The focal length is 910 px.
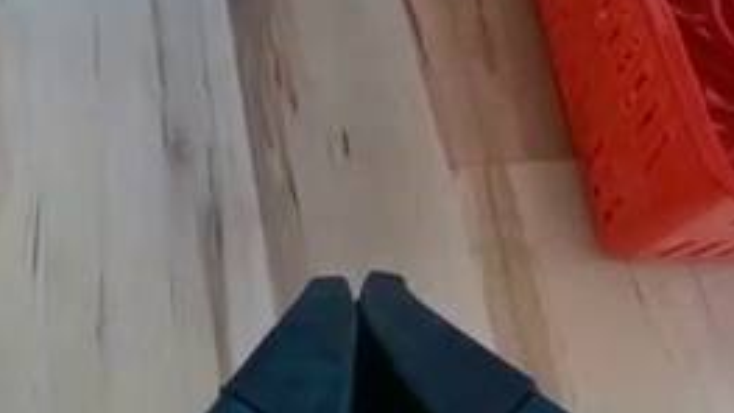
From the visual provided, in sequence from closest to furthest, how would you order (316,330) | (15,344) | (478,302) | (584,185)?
(316,330) < (15,344) < (478,302) < (584,185)

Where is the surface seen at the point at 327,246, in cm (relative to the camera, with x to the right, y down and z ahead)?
(-0.9, 0.8, 19.1)

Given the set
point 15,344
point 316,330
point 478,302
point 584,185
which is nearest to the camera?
point 316,330

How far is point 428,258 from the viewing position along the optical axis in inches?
7.68

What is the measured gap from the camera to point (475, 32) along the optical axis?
0.746ft

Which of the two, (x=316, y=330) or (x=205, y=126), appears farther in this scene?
(x=205, y=126)

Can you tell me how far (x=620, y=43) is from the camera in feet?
0.61

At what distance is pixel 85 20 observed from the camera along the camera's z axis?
0.20 m

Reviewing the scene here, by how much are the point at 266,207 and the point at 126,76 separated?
0.144 ft

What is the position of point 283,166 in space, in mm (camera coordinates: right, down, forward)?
(-19, -9, 197)

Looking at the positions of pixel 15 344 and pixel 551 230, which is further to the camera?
pixel 551 230

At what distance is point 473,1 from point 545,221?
2.46 inches

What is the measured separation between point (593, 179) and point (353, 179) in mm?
54

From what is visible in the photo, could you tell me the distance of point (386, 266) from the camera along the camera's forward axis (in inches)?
7.55

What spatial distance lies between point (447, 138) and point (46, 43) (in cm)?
9.4

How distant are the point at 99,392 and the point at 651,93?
0.12 meters

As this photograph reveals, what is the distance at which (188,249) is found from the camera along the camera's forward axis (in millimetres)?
182

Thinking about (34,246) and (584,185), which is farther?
(584,185)

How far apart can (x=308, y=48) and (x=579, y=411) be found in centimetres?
9.9

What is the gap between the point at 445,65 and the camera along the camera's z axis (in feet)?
0.72

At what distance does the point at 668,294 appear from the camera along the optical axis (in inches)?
8.10

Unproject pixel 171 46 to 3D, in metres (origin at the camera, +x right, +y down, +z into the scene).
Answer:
(-0.045, -0.037, 0.204)

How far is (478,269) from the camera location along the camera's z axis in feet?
0.65
